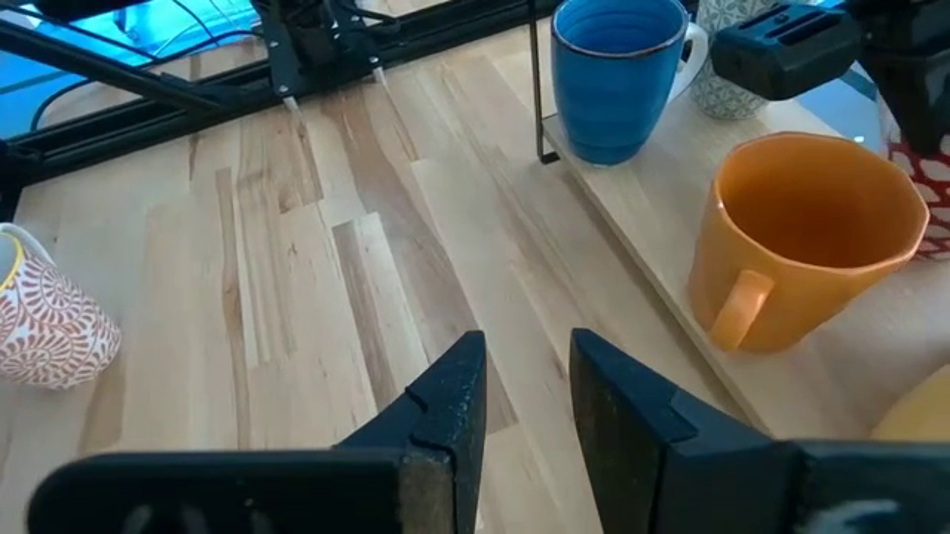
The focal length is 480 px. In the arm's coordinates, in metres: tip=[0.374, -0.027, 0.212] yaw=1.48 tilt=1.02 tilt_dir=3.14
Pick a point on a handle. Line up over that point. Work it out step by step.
Handle: at (753, 287)
Going straight down, the gripper lands at: (554, 526)
Gap right in the image ≈ 0.097 m
Gap up in the image ≈ 0.071 m
Image right, in the arm's axes = (cos(yaw), sin(yaw)) = (cos(1.48), sin(1.48)) = (0.091, 0.996)
Image up, in the arm's axes = (-sin(yaw), cos(yaw)) = (-0.996, 0.091)
Move = gap right * image right + gap up * image up = 0.097 * (0.091, 0.996) + 0.071 * (-0.996, 0.091) = (-0.062, 0.103) m
Goal = tip + move = (0.374, -0.027) + (-0.062, 0.103) = (0.312, 0.076) m
Length of the move = sqrt((-0.062)^2 + 0.103^2) = 0.120 m
Already lined up (within 0.02 m)? 0.120 >= 0.02, so no
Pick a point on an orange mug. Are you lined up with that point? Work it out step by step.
Orange mug: at (817, 215)
Going straight down, the gripper lands at: (554, 526)
Gap right in the image ≈ 0.158 m
Gap up in the image ≈ 0.132 m
Image right, in the arm's axes = (cos(yaw), sin(yaw)) = (cos(1.48), sin(1.48)) = (0.091, 0.996)
Image up, in the arm's axes = (-sin(yaw), cos(yaw)) = (-0.996, 0.091)
Move = gap right * image right + gap up * image up = 0.158 * (0.091, 0.996) + 0.132 * (-0.996, 0.091) = (-0.117, 0.169) m
Goal = tip + move = (0.374, -0.027) + (-0.117, 0.169) = (0.257, 0.142) m
Length of the move = sqrt((-0.117)^2 + 0.169^2) = 0.206 m
Lined up (within 0.02 m)? 0.206 >= 0.02, so no
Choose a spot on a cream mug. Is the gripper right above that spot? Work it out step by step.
Cream mug: at (61, 338)
Going straight down, the gripper lands at: (554, 526)
Gap right in the image ≈ -0.337 m
Gap up in the image ≈ 0.114 m
Image right, in the arm's axes = (cos(yaw), sin(yaw)) = (cos(1.48), sin(1.48)) = (0.091, 0.996)
Image up, in the arm's axes = (-sin(yaw), cos(yaw)) = (-0.996, 0.091)
Move = gap right * image right + gap up * image up = -0.337 * (0.091, 0.996) + 0.114 * (-0.996, 0.091) = (-0.144, -0.325) m
Goal = tip + move = (0.374, -0.027) + (-0.144, -0.325) = (0.230, -0.352) m
Length of the move = sqrt((-0.144)^2 + (-0.325)^2) = 0.355 m
Lined up (within 0.02 m)? 0.355 >= 0.02, so no
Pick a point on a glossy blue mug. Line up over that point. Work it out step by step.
Glossy blue mug: at (618, 39)
Going straight down, the gripper lands at: (554, 526)
Gap right in the image ≈ 0.075 m
Gap up in the image ≈ 0.294 m
Image right, in the arm's axes = (cos(yaw), sin(yaw)) = (cos(1.48), sin(1.48)) = (0.091, 0.996)
Image up, in the arm's axes = (-sin(yaw), cos(yaw)) = (-0.996, 0.091)
Move = gap right * image right + gap up * image up = 0.075 * (0.091, 0.996) + 0.294 * (-0.996, 0.091) = (-0.286, 0.101) m
Goal = tip + move = (0.374, -0.027) + (-0.286, 0.101) = (0.088, 0.074) m
Length of the move = sqrt((-0.286)^2 + 0.101^2) = 0.303 m
Already lined up (within 0.02 m)? 0.303 >= 0.02, so no
